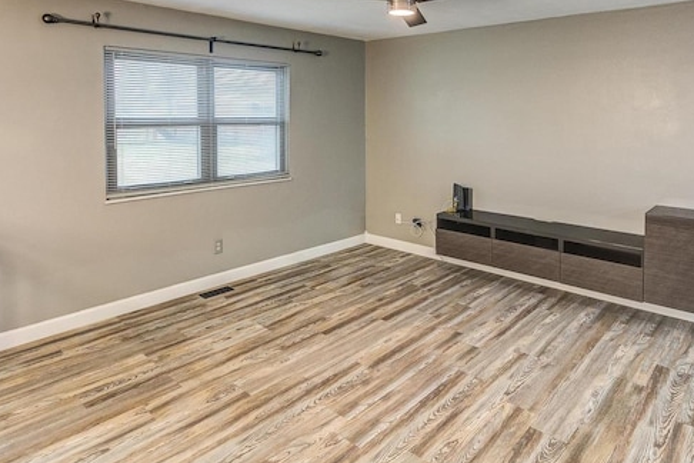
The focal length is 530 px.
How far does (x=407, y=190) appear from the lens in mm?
5814

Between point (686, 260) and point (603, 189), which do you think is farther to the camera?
point (603, 189)

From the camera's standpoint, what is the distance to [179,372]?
322 centimetres

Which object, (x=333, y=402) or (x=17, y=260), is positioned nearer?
(x=333, y=402)

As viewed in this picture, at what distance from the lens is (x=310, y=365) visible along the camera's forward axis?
3298mm

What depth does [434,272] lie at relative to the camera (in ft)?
16.9

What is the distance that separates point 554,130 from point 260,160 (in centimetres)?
272

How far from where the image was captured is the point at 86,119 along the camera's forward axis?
3827 millimetres

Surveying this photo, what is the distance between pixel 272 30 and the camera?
4910 mm

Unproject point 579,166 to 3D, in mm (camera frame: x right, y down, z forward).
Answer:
(1992, -559, 4463)

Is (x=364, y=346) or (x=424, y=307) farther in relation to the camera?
(x=424, y=307)

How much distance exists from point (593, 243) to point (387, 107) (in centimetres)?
271

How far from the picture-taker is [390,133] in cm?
586

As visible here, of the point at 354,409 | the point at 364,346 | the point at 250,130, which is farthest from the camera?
the point at 250,130

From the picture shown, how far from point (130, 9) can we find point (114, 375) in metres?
2.64

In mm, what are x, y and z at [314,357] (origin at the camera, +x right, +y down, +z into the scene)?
(-205, 809, 3395)

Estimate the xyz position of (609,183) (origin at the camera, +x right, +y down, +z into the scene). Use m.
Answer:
(2.17, -0.40, 4.31)

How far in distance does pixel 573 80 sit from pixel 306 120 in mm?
2542

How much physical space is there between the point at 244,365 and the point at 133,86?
233cm

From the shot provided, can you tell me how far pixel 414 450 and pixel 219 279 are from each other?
9.26 feet

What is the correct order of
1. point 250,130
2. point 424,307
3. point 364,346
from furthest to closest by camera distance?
point 250,130
point 424,307
point 364,346

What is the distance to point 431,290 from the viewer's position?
15.2ft

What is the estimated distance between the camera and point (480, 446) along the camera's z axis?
249 centimetres
